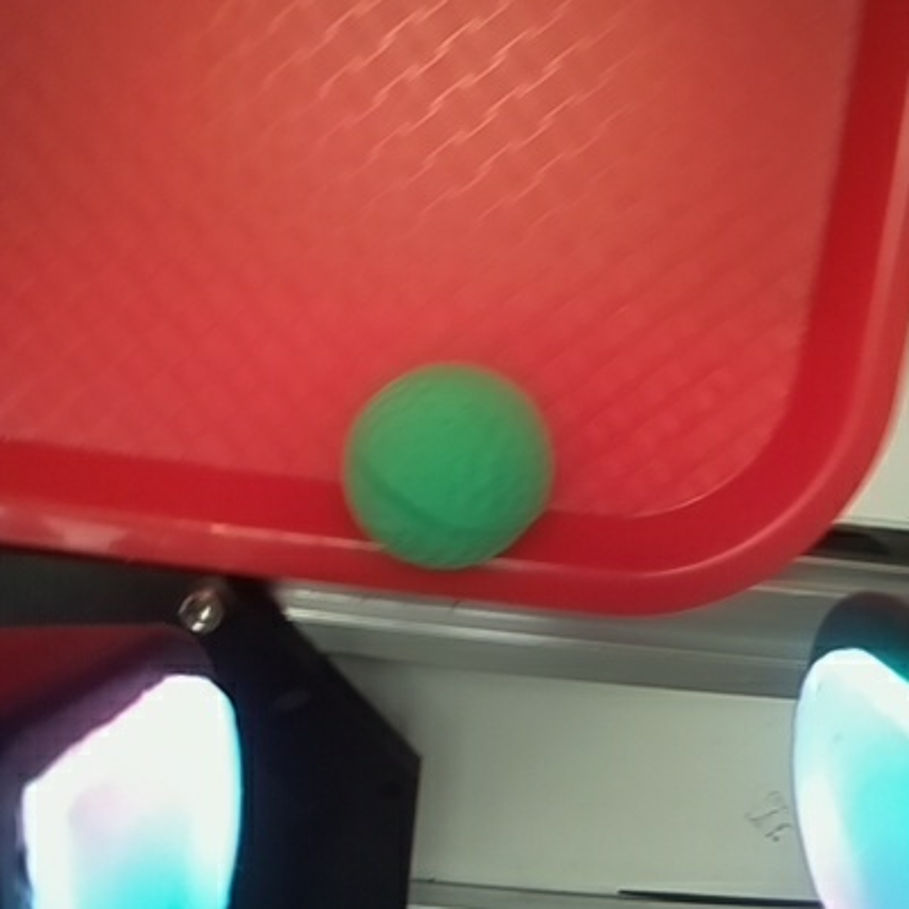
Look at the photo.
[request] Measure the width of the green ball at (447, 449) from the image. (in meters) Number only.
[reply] 0.040
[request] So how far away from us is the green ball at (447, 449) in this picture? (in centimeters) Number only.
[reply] 13.7
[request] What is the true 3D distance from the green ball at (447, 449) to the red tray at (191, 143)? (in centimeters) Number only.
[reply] 8.6
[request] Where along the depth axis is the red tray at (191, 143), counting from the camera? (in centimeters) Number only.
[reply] 15.6
